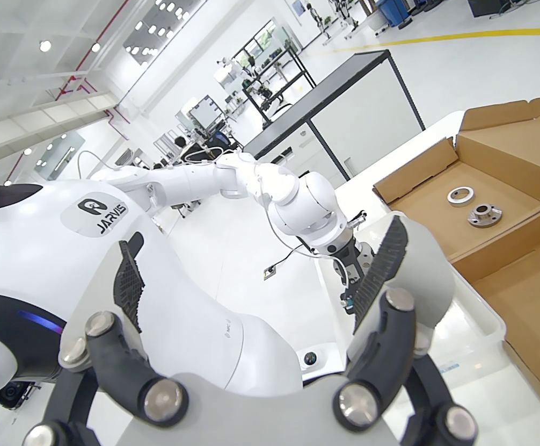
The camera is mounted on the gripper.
How far away from the viewer does the surface at (x=35, y=114) sit in feet? Spell it out.
Answer: Fifteen feet.
Say which is nearer to the lens: the surface at (x=6, y=53) or the surface at (x=5, y=336).
Answer: The surface at (x=5, y=336).
Range to the surface at (x=247, y=17) in feet? Spell it out.
Answer: Sixteen feet.
What distance separates the surface at (x=267, y=258) from the camera in feet? Spell it out.
Answer: Eight feet.
